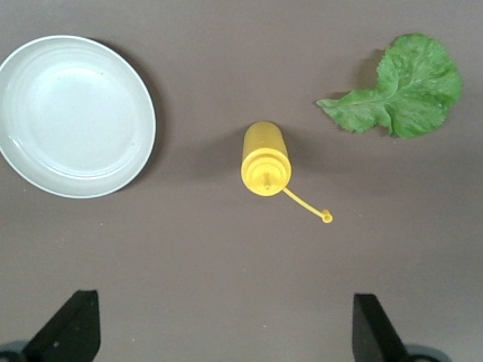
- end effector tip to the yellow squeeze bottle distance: 9 inches
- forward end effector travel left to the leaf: 14 inches
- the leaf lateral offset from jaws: Right 8 inches
